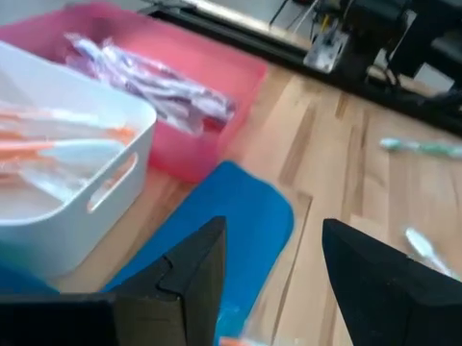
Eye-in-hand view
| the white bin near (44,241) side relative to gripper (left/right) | left |
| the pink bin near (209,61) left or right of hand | left |
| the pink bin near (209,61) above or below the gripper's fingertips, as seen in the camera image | above |
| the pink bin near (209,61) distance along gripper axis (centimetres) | 34.0 |
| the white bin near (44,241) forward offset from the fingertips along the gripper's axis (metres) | 0.060 |
